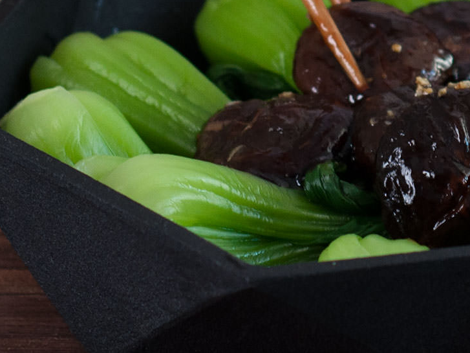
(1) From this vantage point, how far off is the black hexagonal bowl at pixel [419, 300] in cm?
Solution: approximately 58.5 centimeters
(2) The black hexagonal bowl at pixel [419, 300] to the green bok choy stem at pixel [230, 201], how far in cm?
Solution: approximately 7.8 centimeters
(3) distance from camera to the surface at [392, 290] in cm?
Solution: approximately 58.0 centimeters
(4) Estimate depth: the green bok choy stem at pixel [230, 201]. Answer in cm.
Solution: approximately 63.2 centimeters
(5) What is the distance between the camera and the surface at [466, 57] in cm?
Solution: approximately 71.0 centimeters
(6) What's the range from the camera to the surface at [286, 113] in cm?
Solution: approximately 67.3 centimeters
